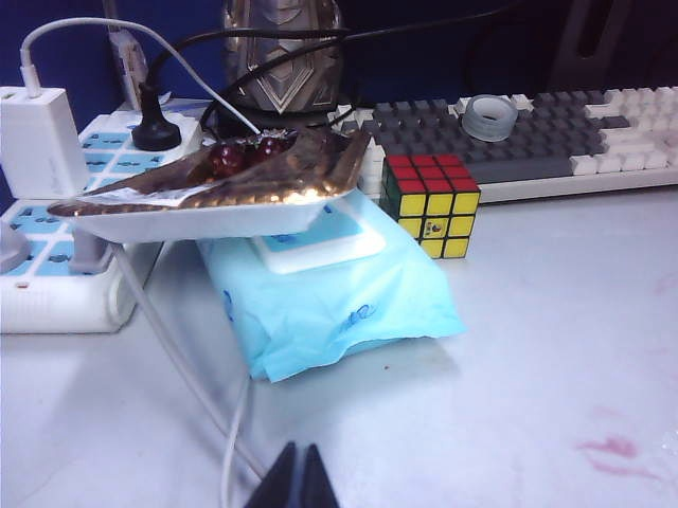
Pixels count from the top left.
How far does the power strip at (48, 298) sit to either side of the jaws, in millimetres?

159 millimetres to the left

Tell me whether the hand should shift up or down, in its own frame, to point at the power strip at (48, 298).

Down

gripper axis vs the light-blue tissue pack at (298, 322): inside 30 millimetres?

No

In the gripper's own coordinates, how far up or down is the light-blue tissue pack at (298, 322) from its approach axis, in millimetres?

66 millimetres down

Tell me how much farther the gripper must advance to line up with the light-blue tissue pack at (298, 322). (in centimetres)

12.9 centimetres

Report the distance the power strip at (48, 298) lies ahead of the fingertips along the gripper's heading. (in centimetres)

15.7 centimetres

